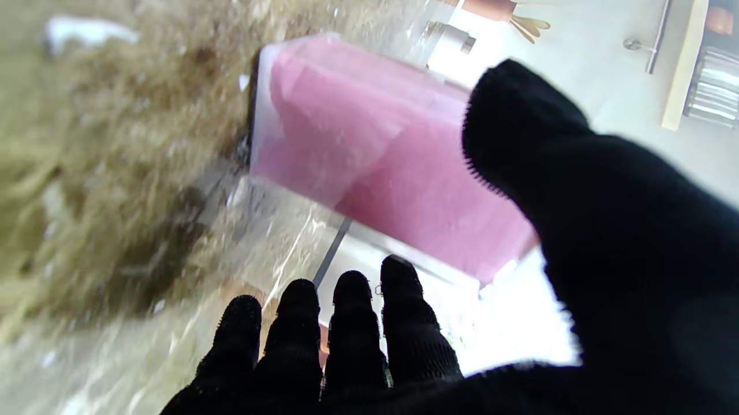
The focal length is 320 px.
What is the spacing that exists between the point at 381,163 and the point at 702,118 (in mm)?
693

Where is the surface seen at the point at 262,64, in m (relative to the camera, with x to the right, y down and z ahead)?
(-0.033, -0.049, 0.109)

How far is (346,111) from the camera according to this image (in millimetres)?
103

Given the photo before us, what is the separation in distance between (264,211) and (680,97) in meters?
0.707

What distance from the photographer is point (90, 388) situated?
0.103 meters

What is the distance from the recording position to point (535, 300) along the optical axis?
0.522m

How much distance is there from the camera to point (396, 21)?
0.810 feet

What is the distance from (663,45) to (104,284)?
82.4cm

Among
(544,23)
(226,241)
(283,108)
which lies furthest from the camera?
(544,23)

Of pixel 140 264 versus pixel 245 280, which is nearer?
pixel 140 264

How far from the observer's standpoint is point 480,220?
10.0cm

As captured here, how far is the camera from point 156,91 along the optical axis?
0.077 meters

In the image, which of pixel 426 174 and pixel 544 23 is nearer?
pixel 426 174

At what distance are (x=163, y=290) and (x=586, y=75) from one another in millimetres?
709

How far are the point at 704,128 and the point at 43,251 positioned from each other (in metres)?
0.774

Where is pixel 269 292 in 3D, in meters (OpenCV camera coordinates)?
(-0.069, 0.067, 0.245)

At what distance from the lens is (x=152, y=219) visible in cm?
9.6

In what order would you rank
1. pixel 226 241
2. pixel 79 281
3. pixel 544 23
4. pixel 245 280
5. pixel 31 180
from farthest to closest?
pixel 544 23 → pixel 245 280 → pixel 226 241 → pixel 79 281 → pixel 31 180

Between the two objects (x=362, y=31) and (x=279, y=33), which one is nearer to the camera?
(x=279, y=33)

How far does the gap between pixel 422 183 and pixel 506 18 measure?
2.243ft

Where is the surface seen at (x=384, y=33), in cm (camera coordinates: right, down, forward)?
(1.9, -12.7, 23.1)

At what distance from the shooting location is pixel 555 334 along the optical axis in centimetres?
50.7

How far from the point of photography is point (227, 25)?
0.296 ft
